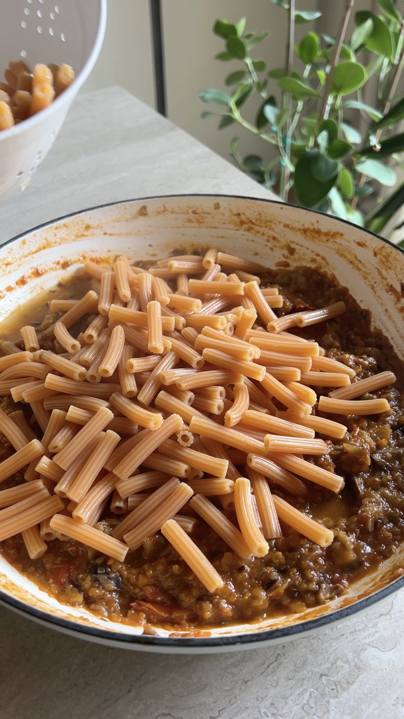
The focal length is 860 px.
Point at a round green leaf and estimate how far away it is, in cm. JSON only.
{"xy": [309, 182], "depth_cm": 75.9}
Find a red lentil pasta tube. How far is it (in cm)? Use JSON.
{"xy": [89, 536], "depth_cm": 49.9}
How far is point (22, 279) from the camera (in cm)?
68.6
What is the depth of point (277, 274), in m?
0.706
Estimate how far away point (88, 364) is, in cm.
58.1
